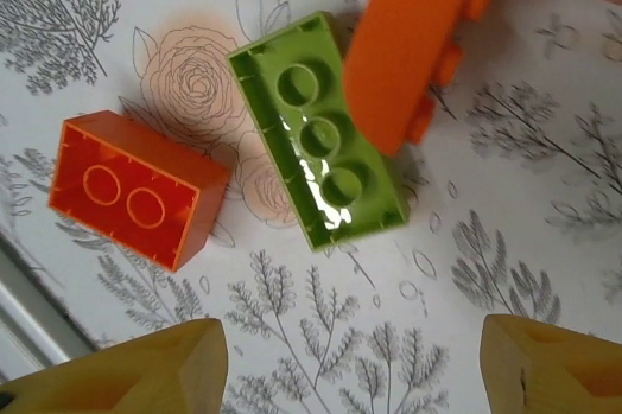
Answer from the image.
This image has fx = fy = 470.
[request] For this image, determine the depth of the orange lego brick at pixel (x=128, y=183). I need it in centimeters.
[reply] around 14 centimeters
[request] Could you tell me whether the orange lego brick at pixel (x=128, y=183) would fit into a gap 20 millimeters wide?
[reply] no
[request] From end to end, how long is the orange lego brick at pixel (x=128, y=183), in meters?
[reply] around 0.05 meters
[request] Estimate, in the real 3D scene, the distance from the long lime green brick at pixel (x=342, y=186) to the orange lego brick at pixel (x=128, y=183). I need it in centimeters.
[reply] around 7 centimeters
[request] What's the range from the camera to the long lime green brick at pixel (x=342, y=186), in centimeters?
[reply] around 14 centimeters
